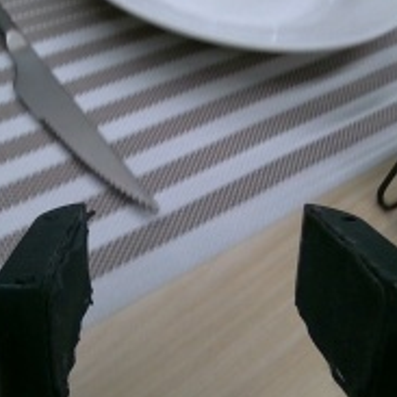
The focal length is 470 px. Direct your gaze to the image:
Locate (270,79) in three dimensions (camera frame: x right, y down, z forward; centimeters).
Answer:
(3.8, -6.4, 26.1)

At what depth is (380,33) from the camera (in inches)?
9.34

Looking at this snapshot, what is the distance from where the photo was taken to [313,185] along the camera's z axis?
0.223 metres

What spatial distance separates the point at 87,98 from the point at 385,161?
0.488 feet

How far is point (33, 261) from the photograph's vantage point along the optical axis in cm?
7.7

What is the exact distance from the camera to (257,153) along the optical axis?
22.8 cm

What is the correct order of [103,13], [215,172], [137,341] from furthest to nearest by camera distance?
[103,13] > [215,172] > [137,341]

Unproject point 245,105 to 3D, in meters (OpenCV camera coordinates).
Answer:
(0.024, -0.047, 0.246)

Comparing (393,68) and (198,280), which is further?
(393,68)

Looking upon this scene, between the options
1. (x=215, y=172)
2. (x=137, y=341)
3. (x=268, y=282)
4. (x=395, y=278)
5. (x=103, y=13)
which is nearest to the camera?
(x=395, y=278)

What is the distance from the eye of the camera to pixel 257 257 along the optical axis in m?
0.195

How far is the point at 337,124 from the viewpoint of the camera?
24.9 cm

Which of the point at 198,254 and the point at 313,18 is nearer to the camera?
the point at 198,254

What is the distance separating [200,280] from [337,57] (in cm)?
16.9

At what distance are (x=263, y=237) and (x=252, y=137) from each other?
5.6 cm

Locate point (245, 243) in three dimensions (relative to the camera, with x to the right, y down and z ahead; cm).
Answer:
(1.9, 1.9, 19.8)

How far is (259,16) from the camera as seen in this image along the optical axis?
11.11 inches

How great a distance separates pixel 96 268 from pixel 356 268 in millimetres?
118

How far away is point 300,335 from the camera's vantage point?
17.9 cm

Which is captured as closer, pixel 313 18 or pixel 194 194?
pixel 194 194

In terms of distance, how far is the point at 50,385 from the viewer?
0.242ft

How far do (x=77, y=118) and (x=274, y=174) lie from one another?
0.313 ft

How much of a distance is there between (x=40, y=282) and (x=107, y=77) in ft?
0.612
